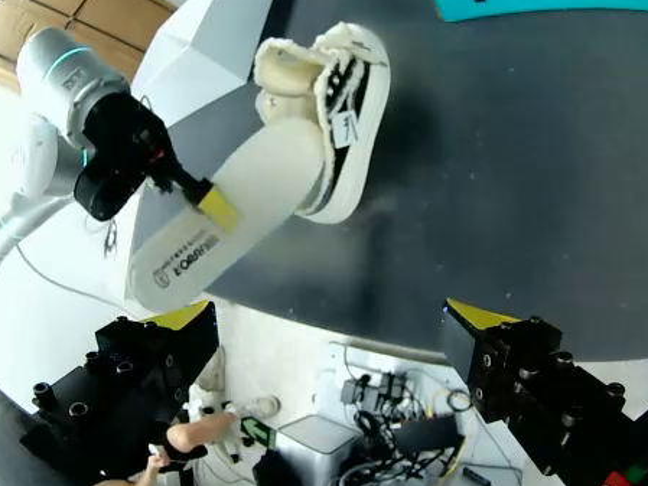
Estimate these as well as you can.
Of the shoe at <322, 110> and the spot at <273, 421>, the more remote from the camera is the spot at <273, 421>.
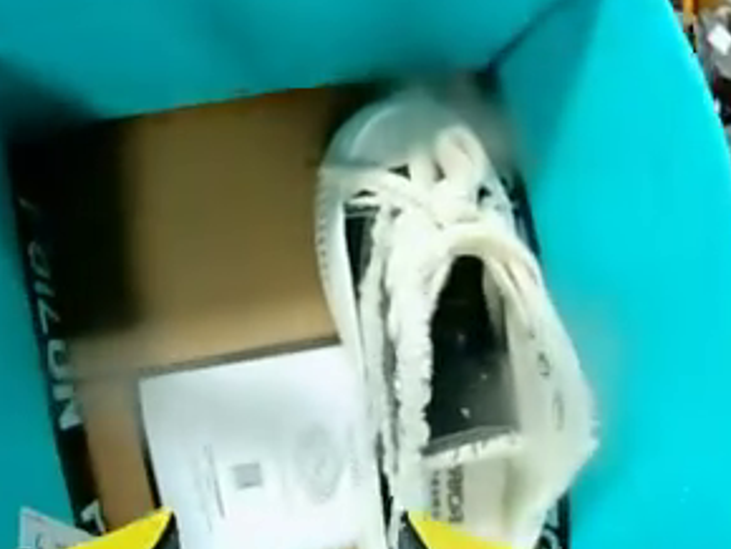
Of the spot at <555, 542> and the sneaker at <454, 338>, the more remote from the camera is the spot at <555, 542>.
